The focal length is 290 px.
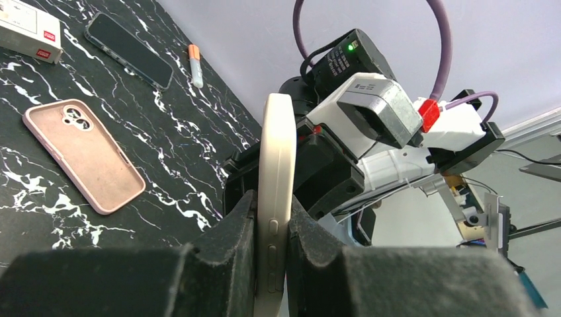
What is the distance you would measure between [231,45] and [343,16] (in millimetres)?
276

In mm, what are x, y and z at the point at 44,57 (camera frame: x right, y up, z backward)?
(-301, 135, -368)

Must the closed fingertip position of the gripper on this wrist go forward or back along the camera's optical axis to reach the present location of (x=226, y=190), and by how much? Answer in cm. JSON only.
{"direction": "forward", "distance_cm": 9.8}

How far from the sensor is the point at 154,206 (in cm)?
41.1

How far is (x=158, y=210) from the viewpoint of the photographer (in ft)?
1.355

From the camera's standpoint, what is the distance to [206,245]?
0.252 feet

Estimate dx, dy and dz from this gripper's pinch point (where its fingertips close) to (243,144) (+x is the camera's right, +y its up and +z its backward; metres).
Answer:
(-0.073, 0.056, -0.519)

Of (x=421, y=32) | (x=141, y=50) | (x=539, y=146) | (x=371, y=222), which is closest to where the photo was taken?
(x=141, y=50)

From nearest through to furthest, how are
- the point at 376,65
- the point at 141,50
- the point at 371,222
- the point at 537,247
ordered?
the point at 376,65, the point at 141,50, the point at 371,222, the point at 537,247

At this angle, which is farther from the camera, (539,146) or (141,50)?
(539,146)

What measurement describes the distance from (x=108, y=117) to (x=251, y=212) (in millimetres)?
395

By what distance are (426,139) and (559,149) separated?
555 millimetres

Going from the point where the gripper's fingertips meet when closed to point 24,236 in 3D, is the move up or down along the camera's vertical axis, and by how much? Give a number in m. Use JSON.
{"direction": "down", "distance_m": 0.057}

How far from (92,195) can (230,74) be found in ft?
1.620

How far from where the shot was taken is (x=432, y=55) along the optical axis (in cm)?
64.4

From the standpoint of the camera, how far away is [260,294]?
106 millimetres

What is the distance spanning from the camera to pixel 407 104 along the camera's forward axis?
0.570ft

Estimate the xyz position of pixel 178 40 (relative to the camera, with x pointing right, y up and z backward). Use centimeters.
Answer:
(-22.0, 27.4, -64.4)

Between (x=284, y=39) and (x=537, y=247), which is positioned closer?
(x=284, y=39)

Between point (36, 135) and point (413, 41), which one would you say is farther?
point (413, 41)

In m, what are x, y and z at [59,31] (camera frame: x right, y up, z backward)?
(-0.285, 0.172, -0.372)

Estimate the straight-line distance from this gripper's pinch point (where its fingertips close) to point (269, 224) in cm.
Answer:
5.1

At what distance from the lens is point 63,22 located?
42.2 cm

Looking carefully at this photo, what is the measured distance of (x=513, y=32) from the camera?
589 millimetres

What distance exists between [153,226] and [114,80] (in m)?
0.241

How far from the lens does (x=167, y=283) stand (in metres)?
0.032

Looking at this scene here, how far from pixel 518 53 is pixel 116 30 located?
808 mm
